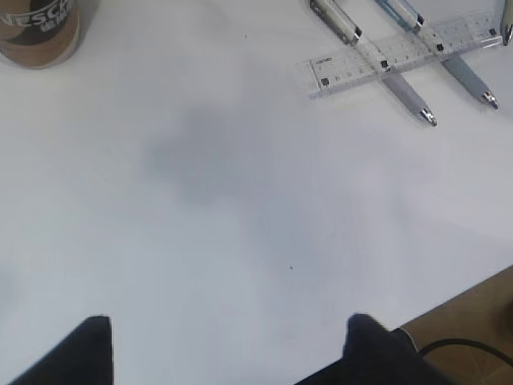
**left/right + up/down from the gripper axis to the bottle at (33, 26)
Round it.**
Shift 11 centimeters to the left and 7 centimeters up.

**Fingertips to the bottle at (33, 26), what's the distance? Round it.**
That's about 24 centimeters.

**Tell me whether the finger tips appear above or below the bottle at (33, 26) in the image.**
The finger tips appear below the bottle at (33, 26) in the image.

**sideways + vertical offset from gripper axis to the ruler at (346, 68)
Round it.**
To line the gripper up with the ruler at (346, 68) in its own frame, it should move 9 centimeters to the right and 4 centimeters up.

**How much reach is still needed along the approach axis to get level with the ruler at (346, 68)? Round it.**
Estimated 29 centimeters.

